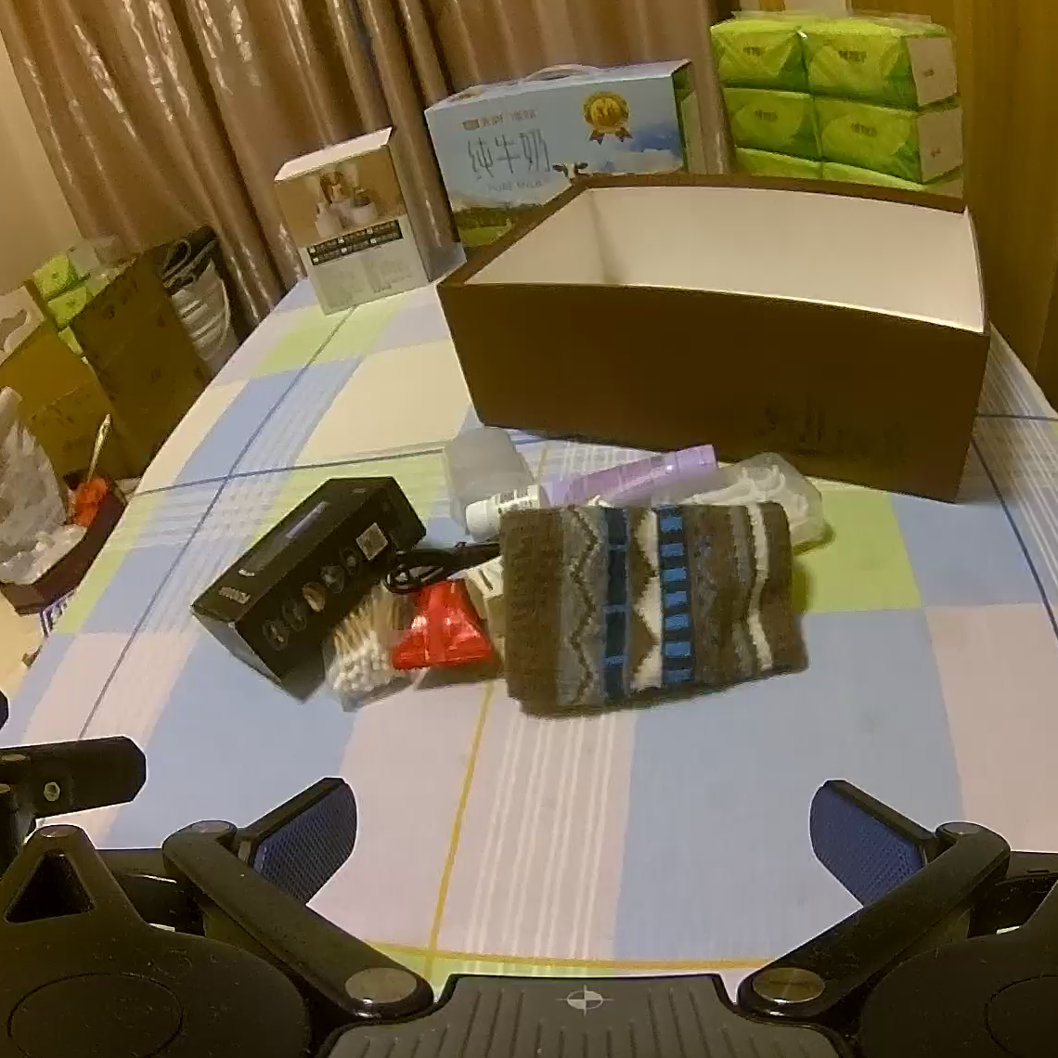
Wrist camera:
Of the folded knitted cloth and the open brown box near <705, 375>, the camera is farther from the open brown box.
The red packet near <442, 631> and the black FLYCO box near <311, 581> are 8 cm apart.
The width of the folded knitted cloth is 9 cm.
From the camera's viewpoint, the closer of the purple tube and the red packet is the red packet.
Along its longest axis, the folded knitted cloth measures 14 cm.
